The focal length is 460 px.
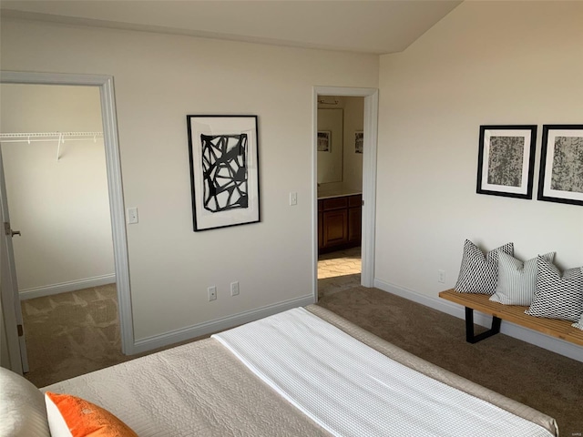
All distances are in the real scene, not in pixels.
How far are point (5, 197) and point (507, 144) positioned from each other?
3.72 meters

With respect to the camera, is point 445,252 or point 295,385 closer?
point 295,385

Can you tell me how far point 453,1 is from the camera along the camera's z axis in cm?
367

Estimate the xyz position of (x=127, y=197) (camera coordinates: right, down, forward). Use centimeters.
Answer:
(-120, -16, 334)

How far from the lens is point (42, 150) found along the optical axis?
4582 mm

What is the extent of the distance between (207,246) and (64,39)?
1.79 m

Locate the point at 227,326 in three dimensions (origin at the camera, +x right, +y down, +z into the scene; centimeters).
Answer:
(-56, 95, 400)

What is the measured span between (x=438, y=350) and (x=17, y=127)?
4350 mm

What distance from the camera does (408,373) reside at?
6.63 feet

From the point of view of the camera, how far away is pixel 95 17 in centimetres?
280

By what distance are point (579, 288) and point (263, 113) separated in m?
2.70

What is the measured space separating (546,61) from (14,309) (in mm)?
4096

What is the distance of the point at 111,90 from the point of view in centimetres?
315

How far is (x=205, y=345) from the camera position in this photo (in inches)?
92.6

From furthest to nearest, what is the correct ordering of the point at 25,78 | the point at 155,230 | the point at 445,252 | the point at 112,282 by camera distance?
1. the point at 112,282
2. the point at 445,252
3. the point at 155,230
4. the point at 25,78

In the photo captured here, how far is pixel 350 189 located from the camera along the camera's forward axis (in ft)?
22.2

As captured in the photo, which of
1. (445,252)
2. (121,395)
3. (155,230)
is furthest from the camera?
(445,252)

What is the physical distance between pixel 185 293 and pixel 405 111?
2.65 m

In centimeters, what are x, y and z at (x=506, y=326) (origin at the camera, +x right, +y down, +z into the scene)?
(179, 90, 379)

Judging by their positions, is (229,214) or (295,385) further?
(229,214)

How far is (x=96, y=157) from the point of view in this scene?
4895 millimetres

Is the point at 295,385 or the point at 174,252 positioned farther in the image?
the point at 174,252

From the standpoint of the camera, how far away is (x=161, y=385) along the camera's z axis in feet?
6.49
